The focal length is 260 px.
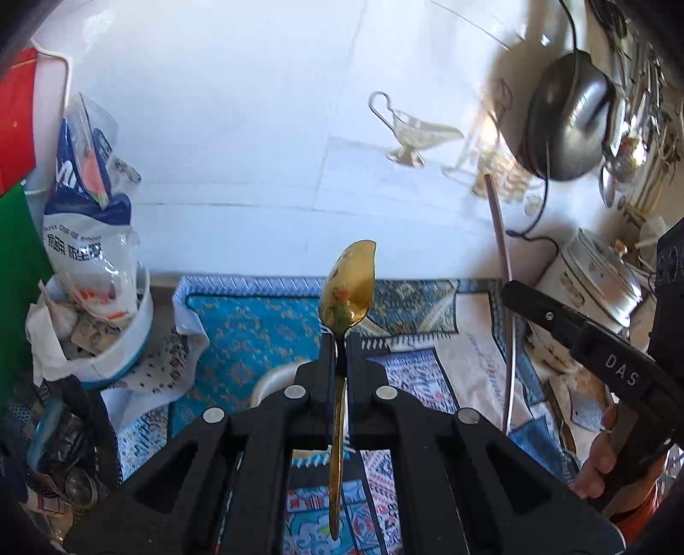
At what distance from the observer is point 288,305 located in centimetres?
39.7

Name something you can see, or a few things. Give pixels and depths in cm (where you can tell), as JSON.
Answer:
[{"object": "gold spoon", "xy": [349, 288], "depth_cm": 11.9}, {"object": "white ceramic cup", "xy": [273, 379]}, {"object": "cream rice cooker", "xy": [594, 281]}, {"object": "patterned cloth", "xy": [240, 337], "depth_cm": 35.3}]

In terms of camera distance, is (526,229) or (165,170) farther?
(526,229)

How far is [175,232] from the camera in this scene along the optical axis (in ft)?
0.956

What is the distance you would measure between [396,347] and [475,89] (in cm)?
39.3

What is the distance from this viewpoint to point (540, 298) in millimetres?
124

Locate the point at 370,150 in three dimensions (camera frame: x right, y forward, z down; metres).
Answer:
(0.032, 0.277, -0.144)

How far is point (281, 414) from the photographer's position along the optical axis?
68mm

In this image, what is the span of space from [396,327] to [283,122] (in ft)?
1.174

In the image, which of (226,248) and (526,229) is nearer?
(226,248)

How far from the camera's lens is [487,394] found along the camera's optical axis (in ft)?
1.192

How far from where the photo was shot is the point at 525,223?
16.00 inches

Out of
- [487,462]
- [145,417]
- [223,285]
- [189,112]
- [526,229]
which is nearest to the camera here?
[487,462]

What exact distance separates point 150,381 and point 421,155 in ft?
1.424

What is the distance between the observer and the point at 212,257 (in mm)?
333

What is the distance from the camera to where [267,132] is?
0.240 metres

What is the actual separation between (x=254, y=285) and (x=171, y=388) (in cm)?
18.8

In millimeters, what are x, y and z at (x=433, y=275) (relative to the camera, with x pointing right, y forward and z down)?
(163, 452, 1)
